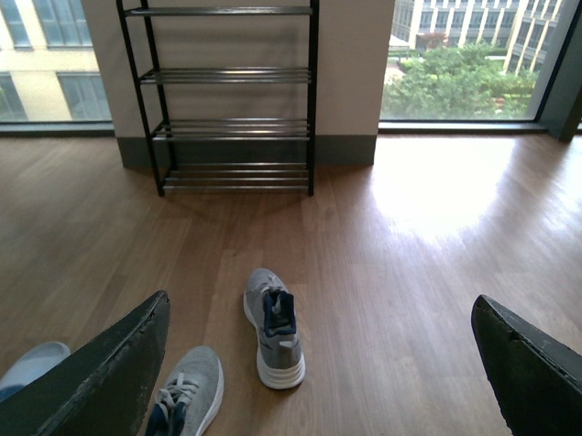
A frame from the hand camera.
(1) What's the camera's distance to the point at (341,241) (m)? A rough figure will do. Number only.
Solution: 0.94
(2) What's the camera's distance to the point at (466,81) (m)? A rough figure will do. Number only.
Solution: 1.55
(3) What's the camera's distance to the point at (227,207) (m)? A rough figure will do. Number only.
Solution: 1.08
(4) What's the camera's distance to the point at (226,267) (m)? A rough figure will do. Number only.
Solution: 0.86
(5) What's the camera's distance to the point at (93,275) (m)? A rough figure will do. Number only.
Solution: 0.84
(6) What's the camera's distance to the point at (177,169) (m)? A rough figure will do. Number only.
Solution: 1.29
